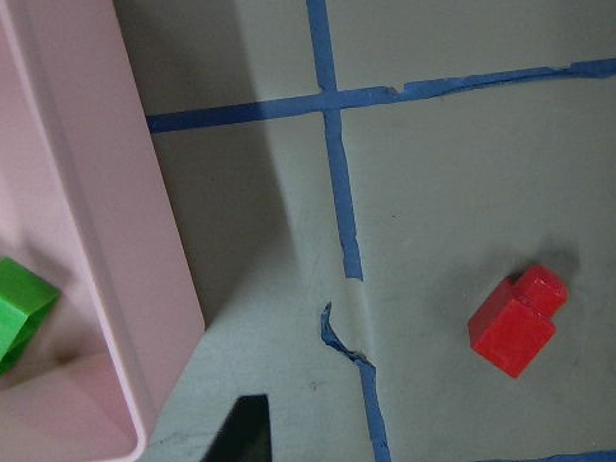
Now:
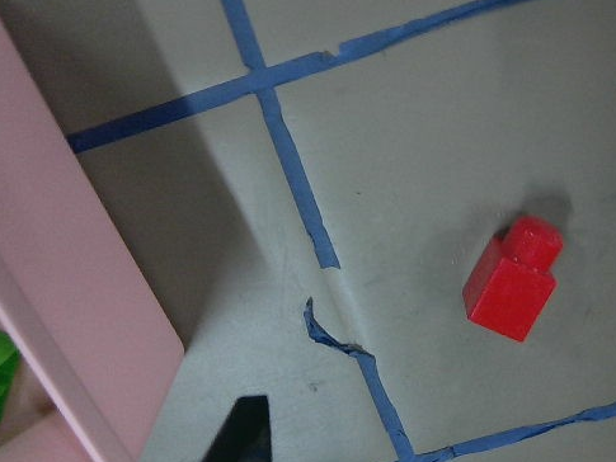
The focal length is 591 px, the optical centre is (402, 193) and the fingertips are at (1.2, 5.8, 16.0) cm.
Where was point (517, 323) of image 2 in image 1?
[514, 360]
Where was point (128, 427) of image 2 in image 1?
[157, 385]
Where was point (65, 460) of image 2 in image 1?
[79, 410]
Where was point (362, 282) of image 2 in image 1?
[380, 297]
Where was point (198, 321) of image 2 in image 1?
[224, 305]
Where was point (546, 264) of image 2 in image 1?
[550, 312]
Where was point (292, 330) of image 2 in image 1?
[307, 329]
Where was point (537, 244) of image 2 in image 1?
[546, 292]
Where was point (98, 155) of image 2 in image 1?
[171, 139]
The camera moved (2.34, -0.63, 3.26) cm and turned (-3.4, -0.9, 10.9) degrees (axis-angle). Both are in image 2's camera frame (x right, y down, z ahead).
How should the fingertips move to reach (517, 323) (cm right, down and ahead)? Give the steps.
Same point in image 1: (514, 360)
Lens distortion: small
With the camera's turn undone = (514, 360) rotated by (3.4, 0.9, -10.9) degrees = (548, 299)
Disparity in x = 548 - 517 = 31 px
Pixels from centre = 548 - 402 = 146 px
Depth = (focal length · move right - pixels from centre · move ahead) / disparity = (591 · 2.34 - 146 · 3.26) / 31 = (1382.94 - 475.96) / 31 = 906.98 / 31 = 29.3 cm
Right of the camera = (x - centre x) · depth / focal length = (517 - 402) · 29.3 / 591 = 5.7 cm
Down from the camera = (y - centre y) · depth / focal length = (323 - 193) · 29.3 / 591 = 6.4 cm
From the fingertips = (right, down, depth) - fingertips = (5.7, 6.4, 29.3) - (1.2, 5.8, 16.0) = (4.5, 0.6, 13.3) cm
Would the fingertips close on that exact spot? no
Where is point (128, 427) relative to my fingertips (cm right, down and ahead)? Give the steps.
Same point in image 1: (157, 385)
Lens distortion: small
With the camera's turn undone = (157, 385) rotated by (3.4, 0.9, -10.9) degrees = (209, 387)
Disparity in x = 209 - 128 = 81 px
Pixels from centre = 209 - 402 = -193 px
Depth = (focal length · move right - pixels from centre · move ahead) / disparity = (591 · 2.34 - (-193) · 3.26) / 81 = (1382.94 - (-629.18)) / 81 = 2012.12 / 81 = 24.8 cm
Right of the camera = (x - centre x) · depth / focal length = (128 - 402) · 24.8 / 591 = -11.5 cm
Down from the camera = (y - centre y) · depth / focal length = (427 - 193) · 24.8 / 591 = 9.8 cm
From the fingertips = (right, down, depth) - fingertips = (-11.5, 9.8, 24.8) - (1.2, 5.8, 16.0) = (-12.7, 4.0, 8.8) cm
Would the fingertips close on that exact spot? no
